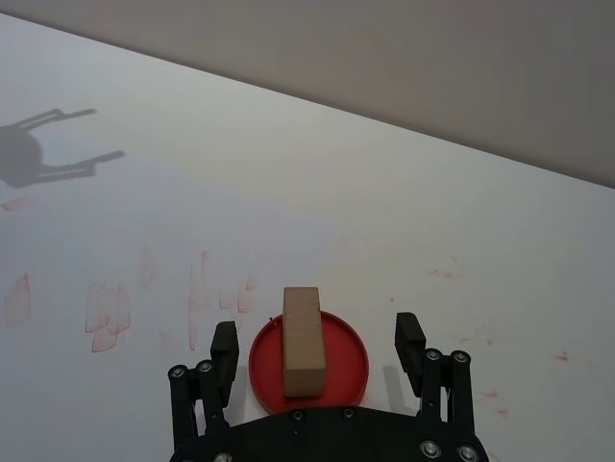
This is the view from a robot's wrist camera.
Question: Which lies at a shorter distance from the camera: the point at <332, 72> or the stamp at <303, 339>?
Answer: The stamp at <303, 339> is nearer the lens.

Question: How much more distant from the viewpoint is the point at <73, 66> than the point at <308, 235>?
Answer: It's 15.8 cm farther away.

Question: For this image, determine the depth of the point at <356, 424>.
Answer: It's 10.6 cm away.

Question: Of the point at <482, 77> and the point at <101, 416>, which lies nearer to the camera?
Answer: That's the point at <101, 416>.

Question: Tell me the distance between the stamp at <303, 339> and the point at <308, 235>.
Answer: 11.2 cm

